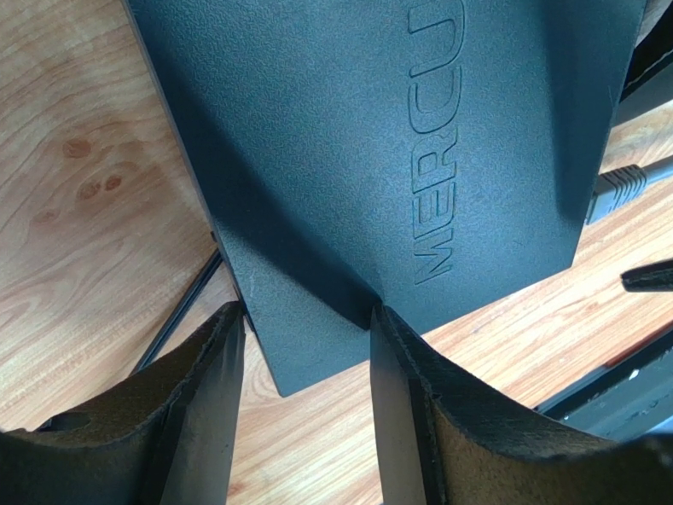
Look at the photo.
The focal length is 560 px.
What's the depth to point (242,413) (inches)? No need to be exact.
8 inches
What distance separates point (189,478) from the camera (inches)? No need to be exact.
3 inches
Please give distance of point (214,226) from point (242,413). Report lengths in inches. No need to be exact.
4 inches
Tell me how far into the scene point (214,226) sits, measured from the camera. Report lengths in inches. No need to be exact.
4 inches
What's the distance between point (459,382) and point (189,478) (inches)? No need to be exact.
2 inches
